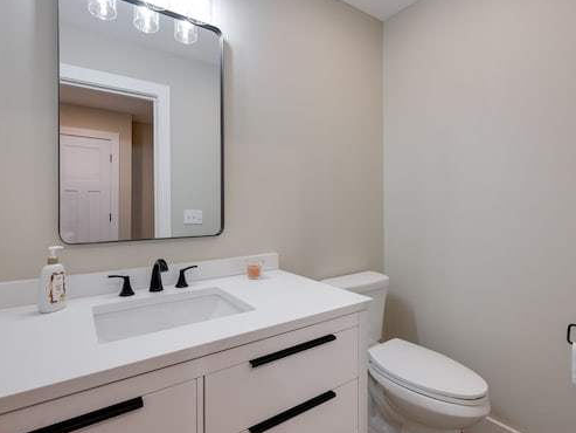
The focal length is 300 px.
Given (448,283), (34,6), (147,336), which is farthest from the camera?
(448,283)

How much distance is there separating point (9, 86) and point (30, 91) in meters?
0.06

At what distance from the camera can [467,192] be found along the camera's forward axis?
5.63 feet

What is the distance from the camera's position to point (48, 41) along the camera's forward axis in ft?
3.14

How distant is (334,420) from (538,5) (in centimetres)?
194

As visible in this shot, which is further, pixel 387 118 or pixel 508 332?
pixel 387 118

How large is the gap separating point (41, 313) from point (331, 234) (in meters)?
1.42

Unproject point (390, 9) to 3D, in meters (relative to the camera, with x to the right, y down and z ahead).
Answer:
(0.65, -1.34, 1.98)

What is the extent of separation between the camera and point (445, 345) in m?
1.85

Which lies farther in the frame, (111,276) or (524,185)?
(524,185)

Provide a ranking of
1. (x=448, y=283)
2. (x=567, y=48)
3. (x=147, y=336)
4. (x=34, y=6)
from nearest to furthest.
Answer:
(x=147, y=336) < (x=34, y=6) < (x=567, y=48) < (x=448, y=283)

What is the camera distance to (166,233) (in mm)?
1226

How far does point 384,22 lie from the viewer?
82.7 inches

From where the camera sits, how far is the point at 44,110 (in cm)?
96

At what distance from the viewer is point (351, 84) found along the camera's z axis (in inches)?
75.9

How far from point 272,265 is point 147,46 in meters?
1.13

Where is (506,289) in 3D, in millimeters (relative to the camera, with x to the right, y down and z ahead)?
(1049, 353, 1602)

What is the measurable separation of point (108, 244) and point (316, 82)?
4.54 ft

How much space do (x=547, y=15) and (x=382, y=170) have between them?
1042mm

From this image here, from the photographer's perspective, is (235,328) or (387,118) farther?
(387,118)

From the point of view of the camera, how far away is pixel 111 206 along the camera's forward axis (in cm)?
109

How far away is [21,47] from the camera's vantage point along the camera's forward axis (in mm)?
907

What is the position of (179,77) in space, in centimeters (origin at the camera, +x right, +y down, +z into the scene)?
(-48, -61, 126)
